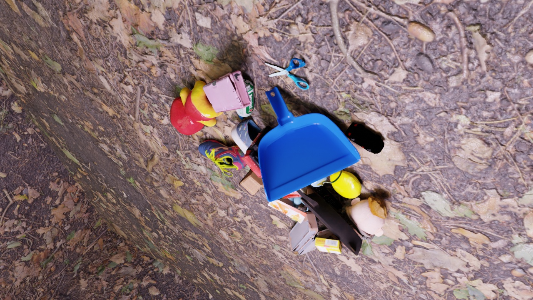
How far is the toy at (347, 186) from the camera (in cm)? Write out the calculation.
Endpoints: (331, 184), (361, 184)
True span ≈ 8.1 cm
Span in the image = 361 − 331 = 30 px
Focal length ≈ 380 px
Depth = focal length × true span / span in the image = 380 × 8.1 / 30 = 102.6 cm
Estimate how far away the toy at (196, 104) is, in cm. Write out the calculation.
Endpoints: (171, 123), (209, 101)
True span ≈ 13.7 cm
Span in the image = √((209 − 171)² + (123 − 101)²) = 44 px
Depth = focal length × true span / span in the image = 380 × 13.7 / 44 = 118.3 cm
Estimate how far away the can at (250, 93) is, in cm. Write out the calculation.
Endpoints: (251, 82), (241, 118)
True span ≈ 10.2 cm
Span in the image = √((251 − 241)² + (118 − 82)²) = 37 px
Depth = focal length × true span / span in the image = 380 × 10.2 / 37 = 104.8 cm
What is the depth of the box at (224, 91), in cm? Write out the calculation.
Endpoints: (207, 99), (245, 86)
True span ≈ 10.5 cm
Span in the image = √((245 − 207)² + (99 − 86)²) = 40 px
Depth = focal length × true span / span in the image = 380 × 10.5 / 40 = 99.8 cm
